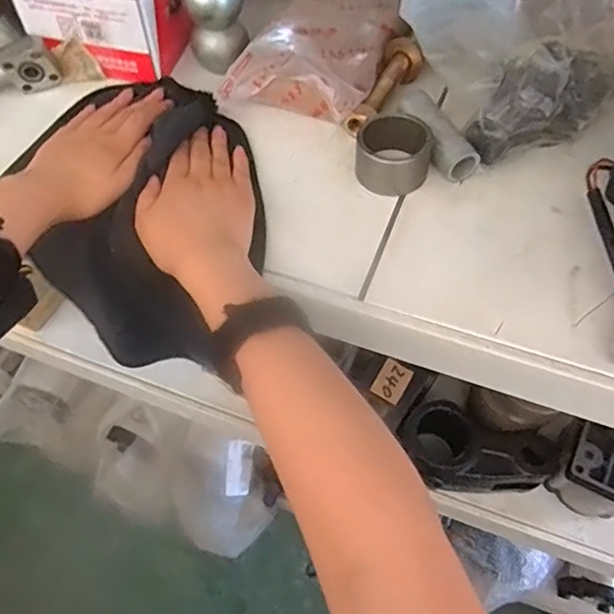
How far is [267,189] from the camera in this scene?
46.1cm

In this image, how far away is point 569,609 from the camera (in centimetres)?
95.1

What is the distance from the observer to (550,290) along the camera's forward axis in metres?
0.405

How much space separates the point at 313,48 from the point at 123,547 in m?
1.341

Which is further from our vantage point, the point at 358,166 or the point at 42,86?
the point at 42,86

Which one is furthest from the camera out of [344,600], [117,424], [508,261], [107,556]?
[107,556]

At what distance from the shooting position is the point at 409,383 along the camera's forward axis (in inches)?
26.78

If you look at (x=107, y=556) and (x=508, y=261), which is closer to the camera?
(x=508, y=261)

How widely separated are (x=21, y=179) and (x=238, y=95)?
0.195 m

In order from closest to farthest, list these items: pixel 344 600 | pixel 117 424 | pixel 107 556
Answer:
pixel 344 600 < pixel 117 424 < pixel 107 556

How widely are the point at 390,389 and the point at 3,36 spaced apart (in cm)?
54.2

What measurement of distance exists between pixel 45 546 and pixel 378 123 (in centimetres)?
143.4

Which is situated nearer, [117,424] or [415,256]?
[415,256]

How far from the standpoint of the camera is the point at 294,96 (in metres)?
0.494

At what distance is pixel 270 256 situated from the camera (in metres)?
0.420

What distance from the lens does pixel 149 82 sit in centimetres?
52.5

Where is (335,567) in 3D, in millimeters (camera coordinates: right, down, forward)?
(12, 109, 237)

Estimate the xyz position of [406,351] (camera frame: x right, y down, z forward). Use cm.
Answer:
(6.9, 3.1, 38.9)

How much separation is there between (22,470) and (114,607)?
0.415m

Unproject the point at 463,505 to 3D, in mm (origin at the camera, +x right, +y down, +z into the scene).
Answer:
(189, 240, 683)

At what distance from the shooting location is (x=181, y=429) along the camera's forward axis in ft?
3.206

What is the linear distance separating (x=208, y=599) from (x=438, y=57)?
51.27 inches

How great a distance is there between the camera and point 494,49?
0.450 metres
